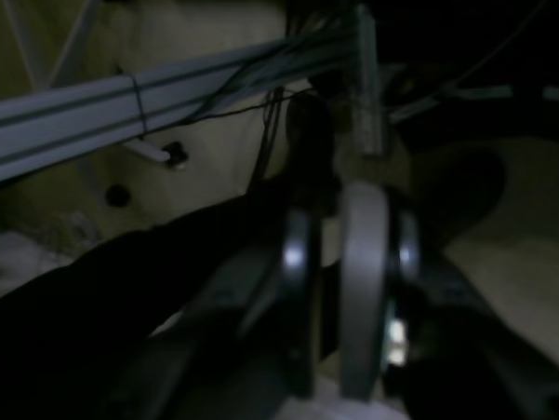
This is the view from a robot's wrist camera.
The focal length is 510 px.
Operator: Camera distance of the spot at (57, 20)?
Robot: About 169.7 centimeters.
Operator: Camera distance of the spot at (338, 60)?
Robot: About 91.6 centimeters.
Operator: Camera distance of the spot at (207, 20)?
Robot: About 128.1 centimeters.
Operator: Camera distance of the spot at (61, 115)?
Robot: About 51.3 centimeters.
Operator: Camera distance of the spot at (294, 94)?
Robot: About 115.5 centimeters.
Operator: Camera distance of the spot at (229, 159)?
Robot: About 145.1 centimeters.
